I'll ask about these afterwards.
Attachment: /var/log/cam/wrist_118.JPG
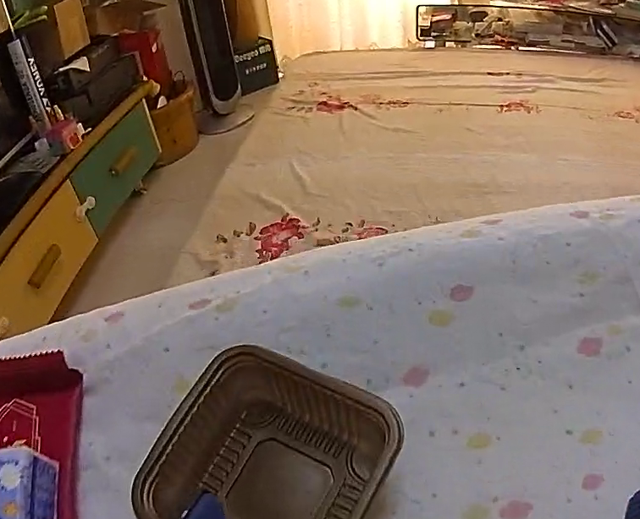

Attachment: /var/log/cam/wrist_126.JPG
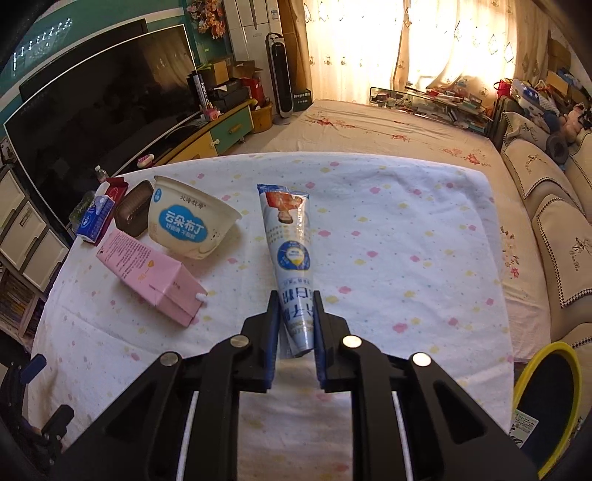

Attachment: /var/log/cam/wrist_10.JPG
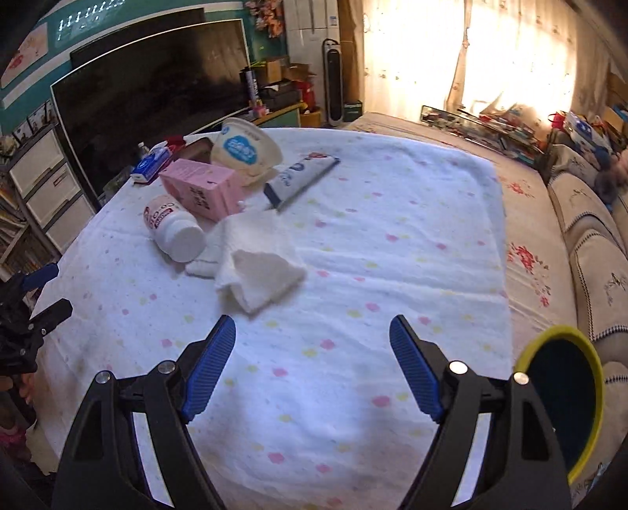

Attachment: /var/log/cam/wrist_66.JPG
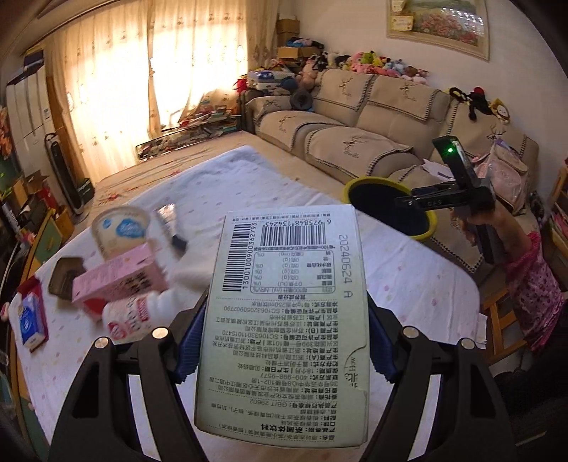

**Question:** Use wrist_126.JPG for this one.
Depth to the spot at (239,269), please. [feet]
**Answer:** 0.7 ft.

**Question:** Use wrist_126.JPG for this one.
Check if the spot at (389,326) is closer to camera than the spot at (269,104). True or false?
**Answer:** True.

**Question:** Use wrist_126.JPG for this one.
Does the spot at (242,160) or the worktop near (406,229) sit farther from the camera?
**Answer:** The spot at (242,160).

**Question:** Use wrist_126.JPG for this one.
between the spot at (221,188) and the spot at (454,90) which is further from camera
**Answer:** The spot at (454,90).

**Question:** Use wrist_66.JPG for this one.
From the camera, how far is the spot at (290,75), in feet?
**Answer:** 6.5 ft.

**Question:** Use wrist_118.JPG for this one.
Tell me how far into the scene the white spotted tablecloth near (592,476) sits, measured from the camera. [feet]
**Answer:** 0.5 ft.

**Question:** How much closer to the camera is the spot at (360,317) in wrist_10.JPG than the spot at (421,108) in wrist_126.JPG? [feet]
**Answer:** 4.8 ft.

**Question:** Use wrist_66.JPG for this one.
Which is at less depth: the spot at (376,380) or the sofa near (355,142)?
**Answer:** The spot at (376,380).

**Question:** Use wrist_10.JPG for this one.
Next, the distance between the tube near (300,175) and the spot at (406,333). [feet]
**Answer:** 0.7 ft.

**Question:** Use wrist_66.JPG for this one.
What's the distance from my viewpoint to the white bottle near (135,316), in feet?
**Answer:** 0.5 ft.

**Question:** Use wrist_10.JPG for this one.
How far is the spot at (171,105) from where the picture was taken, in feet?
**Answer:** 3.9 ft.

